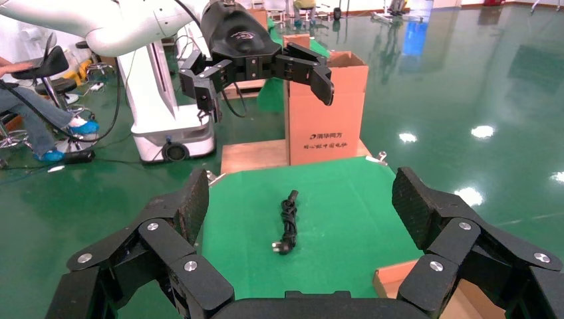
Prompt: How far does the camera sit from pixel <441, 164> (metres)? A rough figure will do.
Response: It's roughly 2.04 m from the lens.

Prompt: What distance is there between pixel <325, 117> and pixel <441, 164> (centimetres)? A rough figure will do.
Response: About 103 cm apart.

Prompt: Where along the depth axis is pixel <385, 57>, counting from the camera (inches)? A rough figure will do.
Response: 156 in, roughly.

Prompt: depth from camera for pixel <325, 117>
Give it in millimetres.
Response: Around 1602 mm.

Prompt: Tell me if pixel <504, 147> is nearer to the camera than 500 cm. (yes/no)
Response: Yes

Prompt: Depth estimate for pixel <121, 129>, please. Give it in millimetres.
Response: Pixel <121, 129> sits about 2965 mm away.

